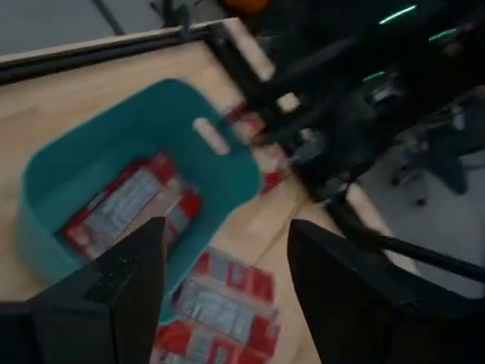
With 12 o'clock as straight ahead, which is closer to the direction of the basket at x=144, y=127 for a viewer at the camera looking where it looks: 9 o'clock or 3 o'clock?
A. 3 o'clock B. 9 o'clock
B.
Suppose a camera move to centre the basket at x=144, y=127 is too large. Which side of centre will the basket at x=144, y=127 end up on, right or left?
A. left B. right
B.
